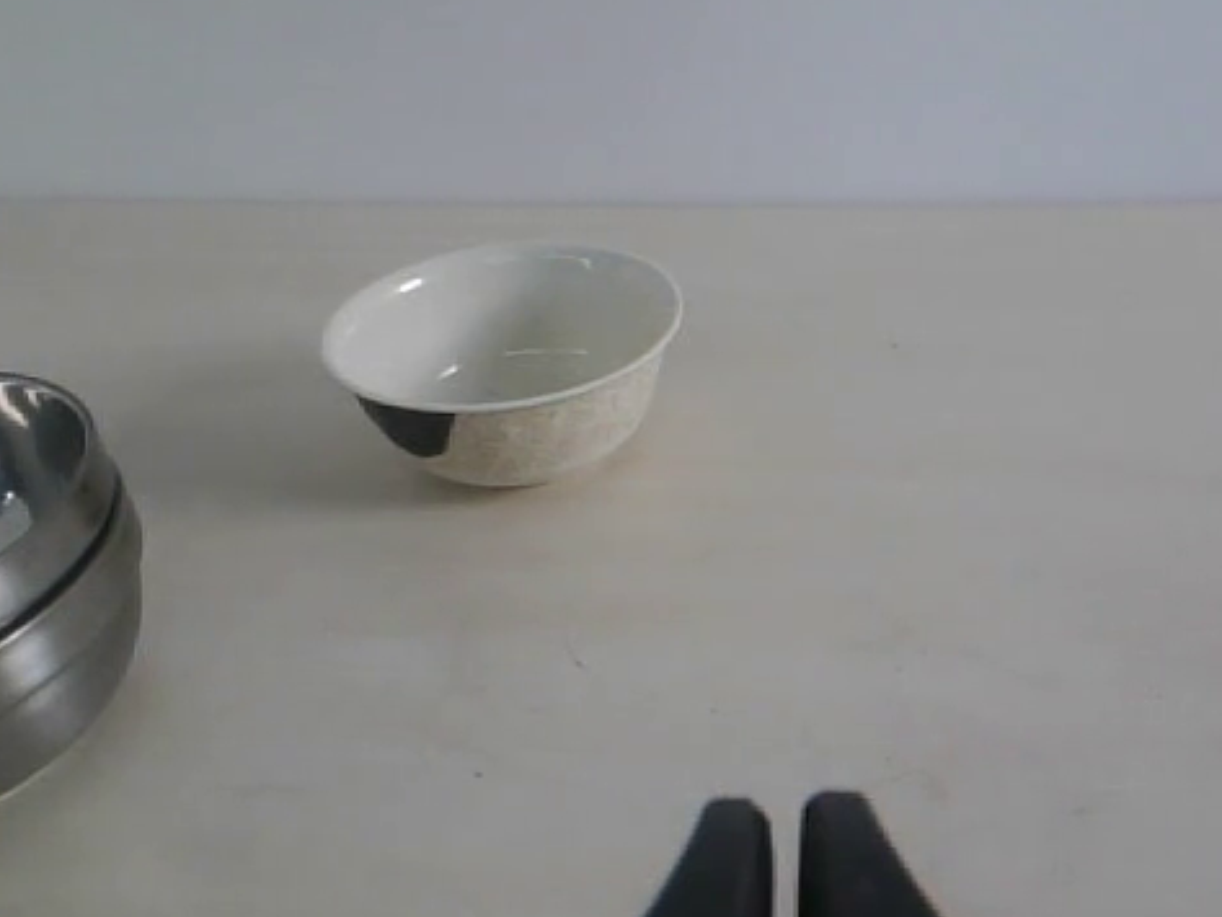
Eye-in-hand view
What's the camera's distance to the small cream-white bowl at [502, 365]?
50.3cm.
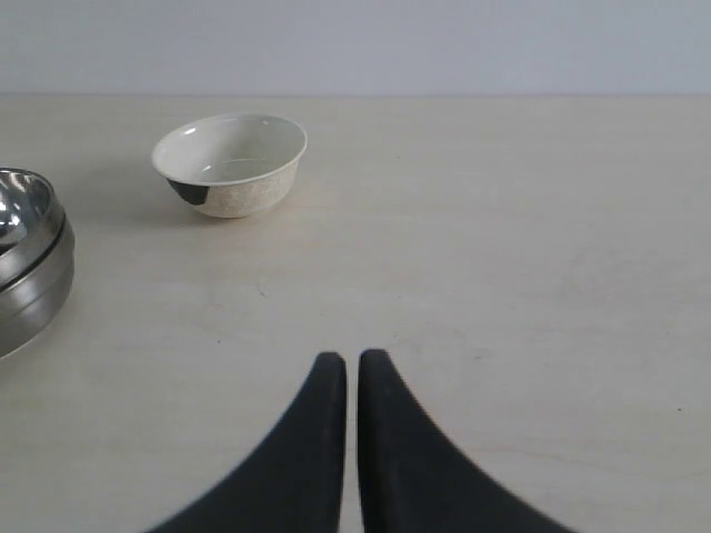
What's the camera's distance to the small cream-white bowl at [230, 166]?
50.2cm.
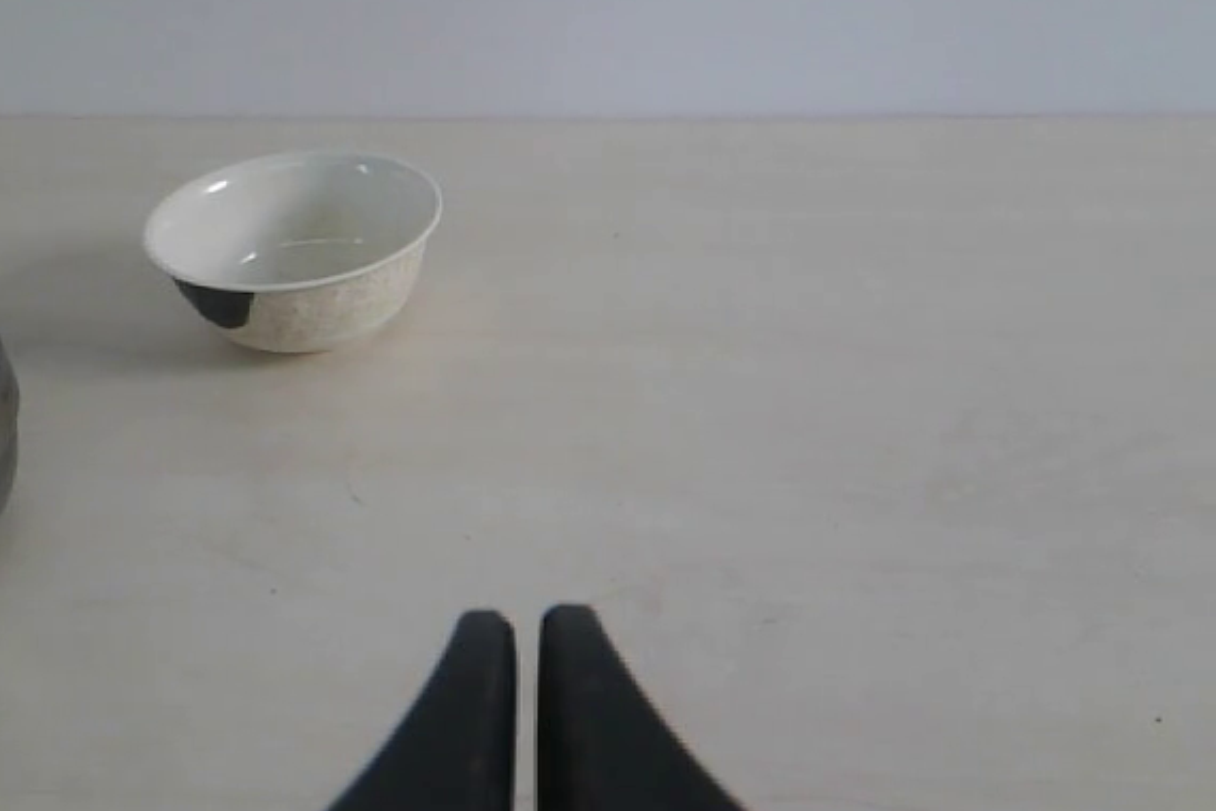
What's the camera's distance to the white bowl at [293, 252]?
50.3cm.
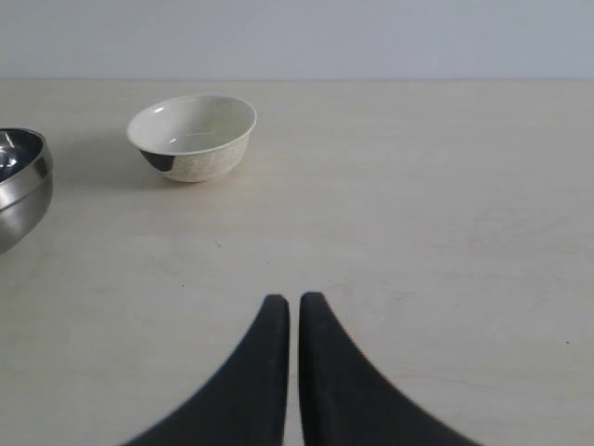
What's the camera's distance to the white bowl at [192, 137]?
50.3cm.
